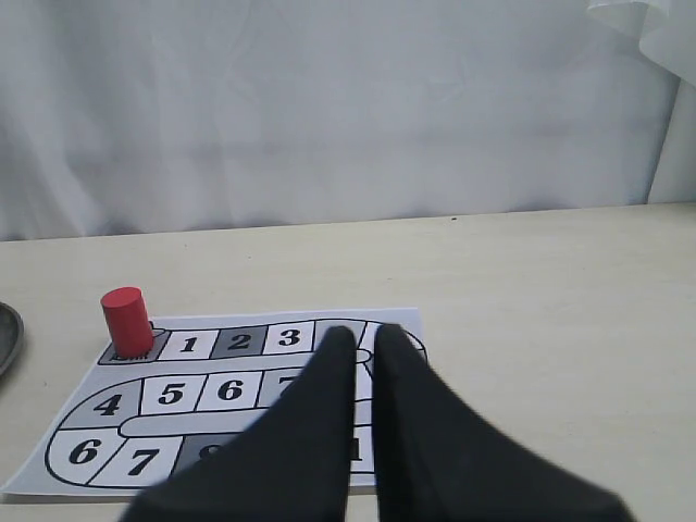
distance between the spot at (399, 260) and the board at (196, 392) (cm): 28.2
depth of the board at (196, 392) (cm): 44.0
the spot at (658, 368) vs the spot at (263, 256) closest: spot at (658, 368)
